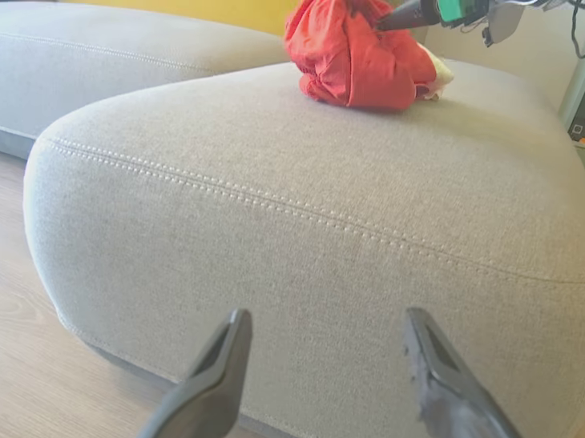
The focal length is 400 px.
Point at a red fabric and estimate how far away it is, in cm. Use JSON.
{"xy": [364, 63], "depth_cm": 35.9}
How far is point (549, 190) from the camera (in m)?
0.319
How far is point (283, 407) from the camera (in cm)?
36.6
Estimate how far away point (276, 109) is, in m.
0.383
